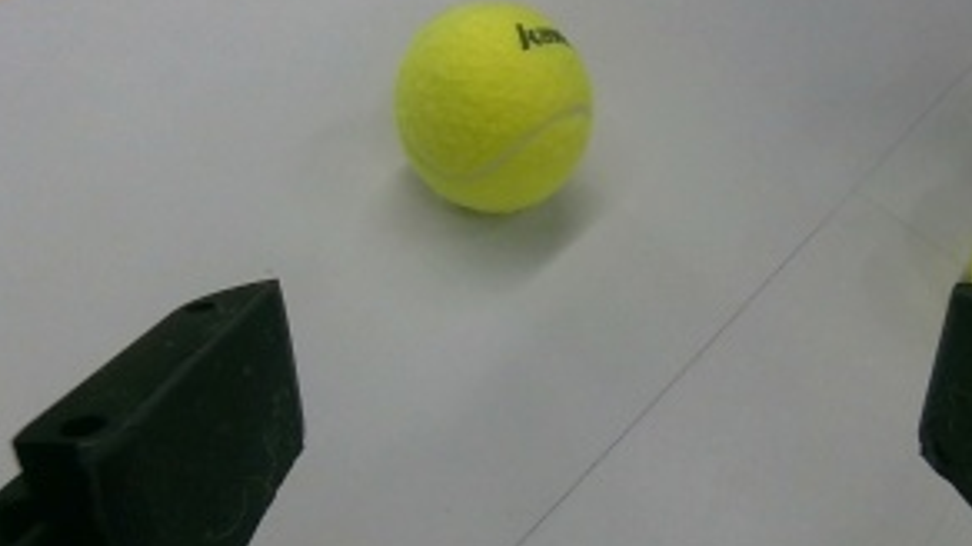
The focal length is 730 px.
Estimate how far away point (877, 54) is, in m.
0.357
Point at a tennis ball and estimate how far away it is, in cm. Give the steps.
Pixel: (494, 84)
Edge pixels: (397, 108), (590, 108)
Span in pixels = 590 - 397 = 193 px
Real span ~ 6.1 cm
Distance = focal length * real span / span in pixels = 730 * 6.1 / 193 = 23.1 cm
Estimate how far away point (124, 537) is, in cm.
6.5
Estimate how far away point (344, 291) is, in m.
0.234
